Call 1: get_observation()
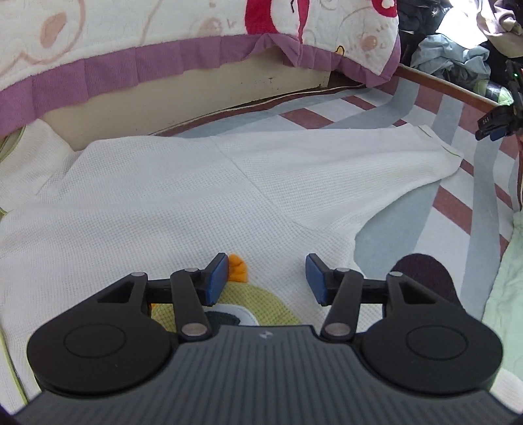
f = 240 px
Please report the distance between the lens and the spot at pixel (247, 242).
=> Looks like 168 mm.
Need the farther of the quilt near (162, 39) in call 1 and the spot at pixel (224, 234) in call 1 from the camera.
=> The quilt near (162, 39) in call 1 is the farther one.
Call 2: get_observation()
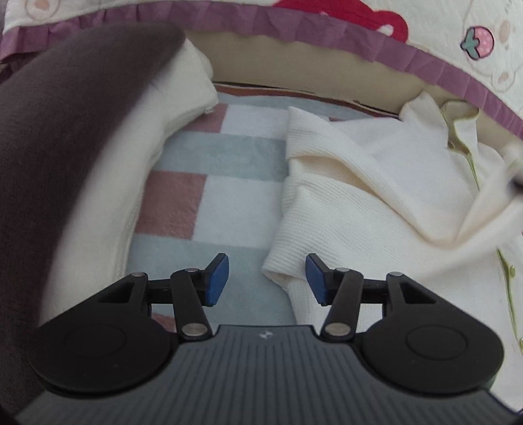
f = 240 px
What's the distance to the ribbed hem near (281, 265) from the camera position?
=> That's 163 mm.
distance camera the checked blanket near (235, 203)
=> The depth is 212 mm.
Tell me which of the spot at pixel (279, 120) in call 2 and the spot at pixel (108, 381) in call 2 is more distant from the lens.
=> The spot at pixel (279, 120) in call 2 is deeper.
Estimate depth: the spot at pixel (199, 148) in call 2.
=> The spot at pixel (199, 148) in call 2 sits about 248 mm away.
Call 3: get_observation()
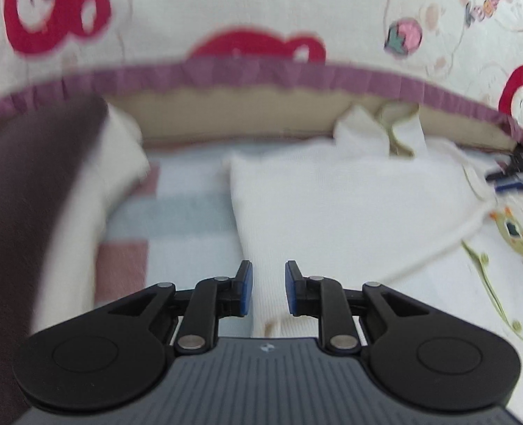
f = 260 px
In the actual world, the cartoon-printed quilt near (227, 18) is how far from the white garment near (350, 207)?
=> ~275 mm
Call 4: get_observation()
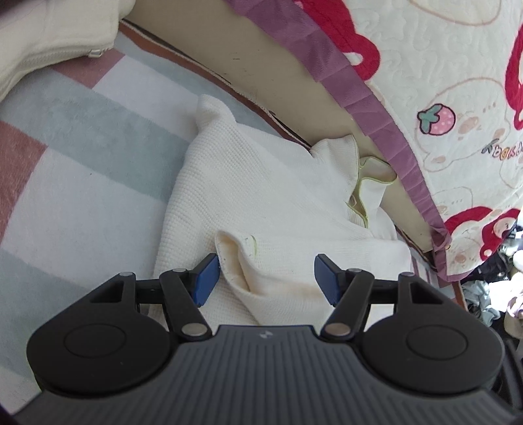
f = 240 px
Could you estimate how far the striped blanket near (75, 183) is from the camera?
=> About 114 mm from the camera.
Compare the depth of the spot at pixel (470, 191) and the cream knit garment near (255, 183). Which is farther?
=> The spot at pixel (470, 191).
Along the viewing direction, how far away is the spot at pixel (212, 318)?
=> 135 mm, roughly.
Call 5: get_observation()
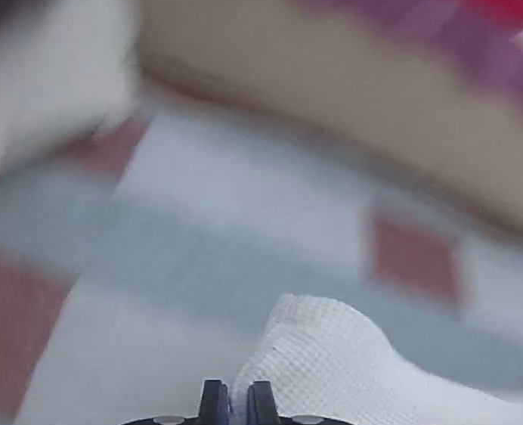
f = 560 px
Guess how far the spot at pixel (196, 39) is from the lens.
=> Maybe 353 mm.
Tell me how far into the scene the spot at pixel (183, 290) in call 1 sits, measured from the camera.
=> Looks like 83 mm.
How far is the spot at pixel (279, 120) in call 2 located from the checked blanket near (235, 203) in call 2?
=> I'd say 137 mm.
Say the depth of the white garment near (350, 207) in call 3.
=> Roughly 276 mm.
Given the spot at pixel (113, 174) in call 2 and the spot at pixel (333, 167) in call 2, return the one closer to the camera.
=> That's the spot at pixel (113, 174) in call 2.
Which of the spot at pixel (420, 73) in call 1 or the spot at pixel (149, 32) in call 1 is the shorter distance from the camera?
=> The spot at pixel (149, 32) in call 1, I think.
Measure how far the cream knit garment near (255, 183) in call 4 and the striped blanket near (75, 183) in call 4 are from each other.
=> Roughly 135 mm in a straight line.
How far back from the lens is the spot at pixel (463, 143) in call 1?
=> I'd say 427 mm.
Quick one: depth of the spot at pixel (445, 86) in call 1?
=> It's roughly 437 mm from the lens.
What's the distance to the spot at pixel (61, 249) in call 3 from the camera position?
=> 153 mm.
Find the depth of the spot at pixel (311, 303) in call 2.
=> I'd say 151 mm.
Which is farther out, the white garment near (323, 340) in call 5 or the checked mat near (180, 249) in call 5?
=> My answer is the checked mat.
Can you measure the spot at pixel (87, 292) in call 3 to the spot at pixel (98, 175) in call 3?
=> It comes to 126 mm.
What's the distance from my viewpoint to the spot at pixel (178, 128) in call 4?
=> I'd say 191 mm.
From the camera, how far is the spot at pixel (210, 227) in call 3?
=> About 265 mm from the camera.
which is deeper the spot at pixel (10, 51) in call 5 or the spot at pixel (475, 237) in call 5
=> The spot at pixel (475, 237) in call 5 is farther.
